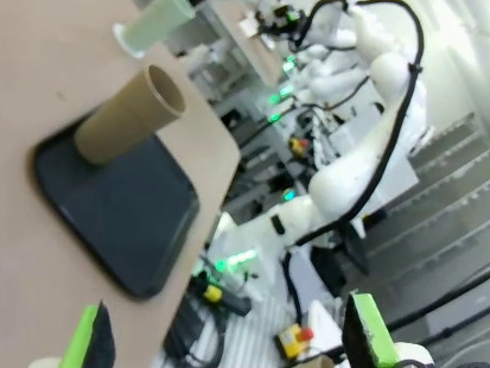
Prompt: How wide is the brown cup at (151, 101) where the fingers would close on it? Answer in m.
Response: 0.072m

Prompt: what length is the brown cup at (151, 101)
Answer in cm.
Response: 17.0cm

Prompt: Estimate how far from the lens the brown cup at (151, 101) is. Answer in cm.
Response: 55.1cm

